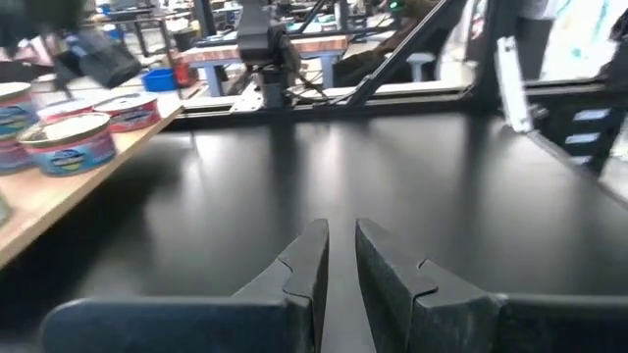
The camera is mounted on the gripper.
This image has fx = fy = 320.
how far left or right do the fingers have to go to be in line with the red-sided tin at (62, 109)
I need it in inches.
12.7 in to the left.
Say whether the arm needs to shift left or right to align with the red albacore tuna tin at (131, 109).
Left.
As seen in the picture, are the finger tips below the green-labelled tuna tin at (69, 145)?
Yes.
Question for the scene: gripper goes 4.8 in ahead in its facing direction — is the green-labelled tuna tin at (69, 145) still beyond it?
Yes.
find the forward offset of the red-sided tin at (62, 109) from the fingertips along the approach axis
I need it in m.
0.295 m.
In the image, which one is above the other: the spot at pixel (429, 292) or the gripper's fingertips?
The gripper's fingertips.
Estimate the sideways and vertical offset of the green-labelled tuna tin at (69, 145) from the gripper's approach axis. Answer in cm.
26.8 cm to the left; 2.3 cm down.
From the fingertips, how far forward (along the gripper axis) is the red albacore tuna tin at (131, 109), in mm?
347 mm.
